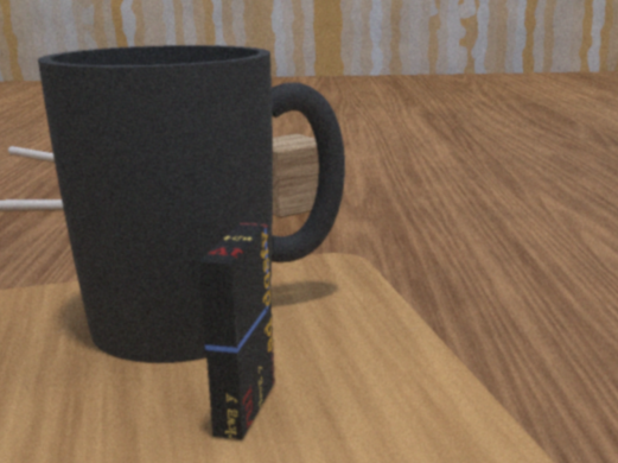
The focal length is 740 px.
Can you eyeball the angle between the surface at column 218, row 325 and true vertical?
0 degrees
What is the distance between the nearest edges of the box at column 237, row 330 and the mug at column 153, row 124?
1.8cm
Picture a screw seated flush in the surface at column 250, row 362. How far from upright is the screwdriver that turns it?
90 degrees
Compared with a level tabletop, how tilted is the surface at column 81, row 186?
88 degrees
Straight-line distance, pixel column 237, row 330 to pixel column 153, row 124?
6.6cm
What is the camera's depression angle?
19 degrees
